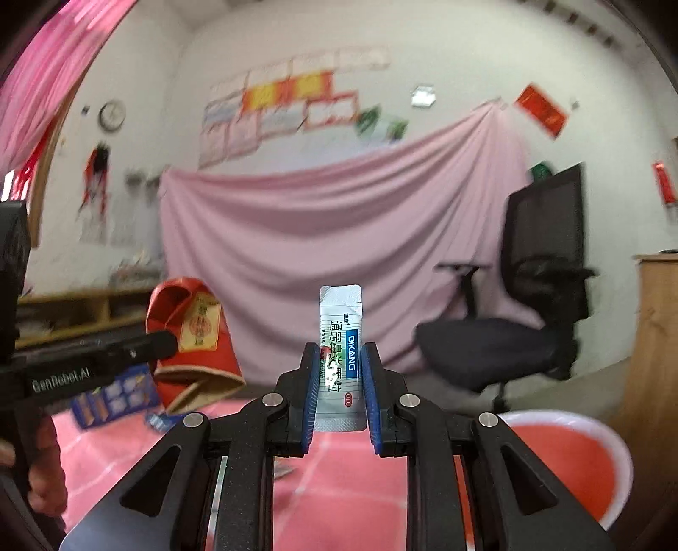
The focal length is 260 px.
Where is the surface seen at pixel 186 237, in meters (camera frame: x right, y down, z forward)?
(-0.761, -0.226, 1.152)

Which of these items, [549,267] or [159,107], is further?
[159,107]

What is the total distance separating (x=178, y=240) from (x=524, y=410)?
1.896 m

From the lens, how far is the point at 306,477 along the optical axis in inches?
8.64

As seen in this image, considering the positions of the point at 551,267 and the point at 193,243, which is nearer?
the point at 551,267

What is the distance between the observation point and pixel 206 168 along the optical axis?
124.2cm

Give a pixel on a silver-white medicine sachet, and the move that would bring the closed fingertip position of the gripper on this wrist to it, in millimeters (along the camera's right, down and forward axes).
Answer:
(341, 335), offset (1, -13, -14)

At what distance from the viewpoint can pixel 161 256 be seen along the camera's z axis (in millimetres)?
1233

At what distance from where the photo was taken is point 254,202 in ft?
3.686

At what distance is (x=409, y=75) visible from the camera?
1035 mm

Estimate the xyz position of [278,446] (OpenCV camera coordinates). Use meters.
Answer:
(-0.016, 0.046, 0.061)

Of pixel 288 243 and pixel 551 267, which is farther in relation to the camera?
pixel 288 243

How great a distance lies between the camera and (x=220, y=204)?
3.767 feet

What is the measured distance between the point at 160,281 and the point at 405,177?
1319mm

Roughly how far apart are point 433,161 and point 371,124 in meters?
0.356

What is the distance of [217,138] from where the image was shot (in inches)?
48.32

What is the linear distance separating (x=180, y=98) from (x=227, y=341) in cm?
205.5

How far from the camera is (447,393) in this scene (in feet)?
3.508
